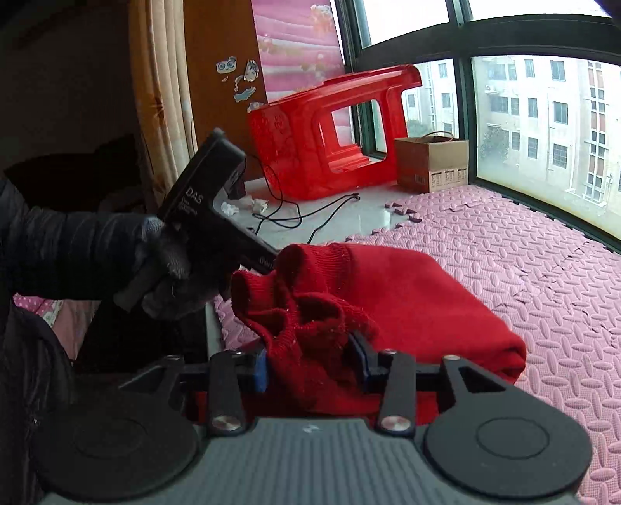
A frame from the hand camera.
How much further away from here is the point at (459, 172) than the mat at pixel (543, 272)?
roughly 14.8 inches
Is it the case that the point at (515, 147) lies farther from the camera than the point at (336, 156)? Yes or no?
no
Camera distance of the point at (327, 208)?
roughly 27.4 inches
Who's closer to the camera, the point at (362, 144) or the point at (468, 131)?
the point at (468, 131)
